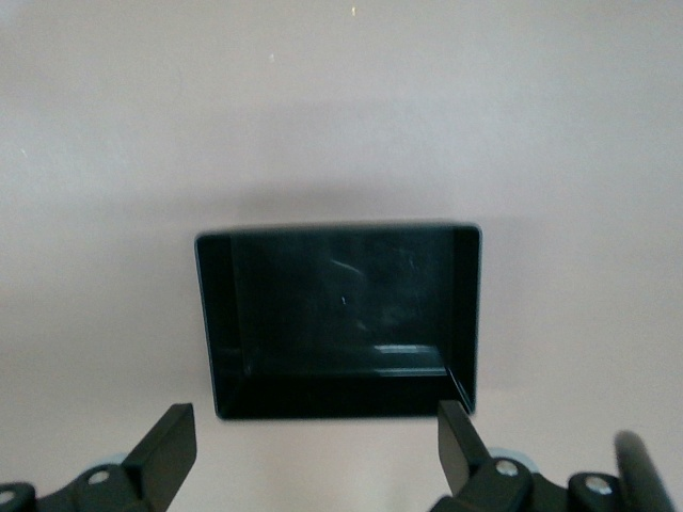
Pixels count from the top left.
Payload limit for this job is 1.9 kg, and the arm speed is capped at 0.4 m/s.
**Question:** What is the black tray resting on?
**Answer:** The pale, plain surface

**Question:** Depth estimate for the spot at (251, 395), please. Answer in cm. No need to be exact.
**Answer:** 55

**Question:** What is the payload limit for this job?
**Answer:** 1.9 kg

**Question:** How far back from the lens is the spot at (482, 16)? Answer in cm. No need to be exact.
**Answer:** 49

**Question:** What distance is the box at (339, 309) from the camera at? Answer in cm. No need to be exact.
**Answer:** 58

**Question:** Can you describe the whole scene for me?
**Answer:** An empty black rectangular tray sits on a plain, pale surface. Dark gripper parts with visible screws reach in from the bottom edge of the photo. The tray has a few light marks and reflections inside it.

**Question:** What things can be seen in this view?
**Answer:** A black tray, a pale surface and gripper fingers

